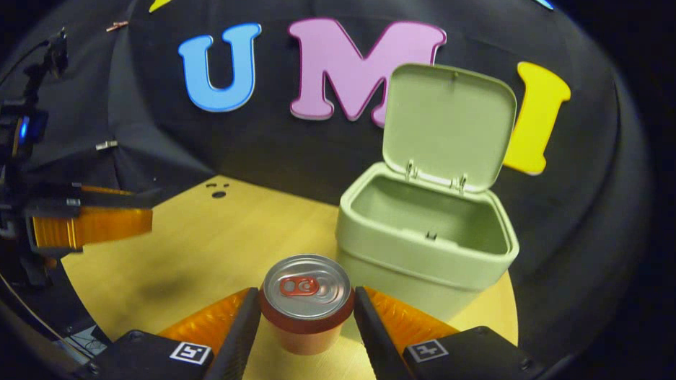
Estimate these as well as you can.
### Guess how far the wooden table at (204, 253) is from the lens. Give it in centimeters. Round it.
47 cm

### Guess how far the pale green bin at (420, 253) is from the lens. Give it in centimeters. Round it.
19 cm

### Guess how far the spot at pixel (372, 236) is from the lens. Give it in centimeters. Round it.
20 cm

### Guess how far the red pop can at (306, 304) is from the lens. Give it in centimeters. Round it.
11 cm

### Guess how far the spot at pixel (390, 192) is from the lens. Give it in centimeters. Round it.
40 cm

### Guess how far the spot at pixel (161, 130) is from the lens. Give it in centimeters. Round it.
71 cm

